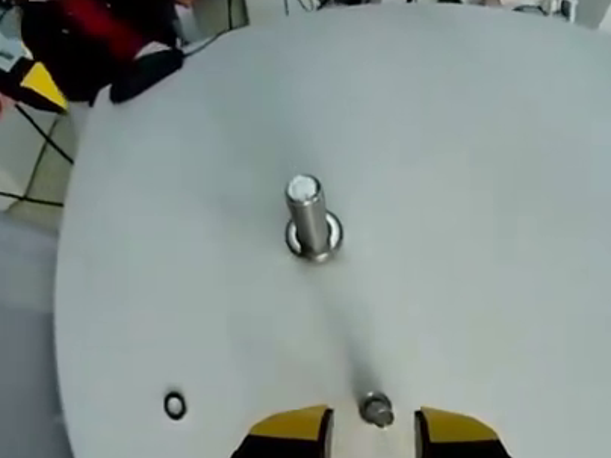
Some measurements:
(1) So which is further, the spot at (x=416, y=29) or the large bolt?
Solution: The spot at (x=416, y=29)
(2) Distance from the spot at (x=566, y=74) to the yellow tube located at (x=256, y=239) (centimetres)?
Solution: Not in this picture
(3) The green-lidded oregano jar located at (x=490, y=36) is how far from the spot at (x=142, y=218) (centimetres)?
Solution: Green-lidded oregano jar not visible
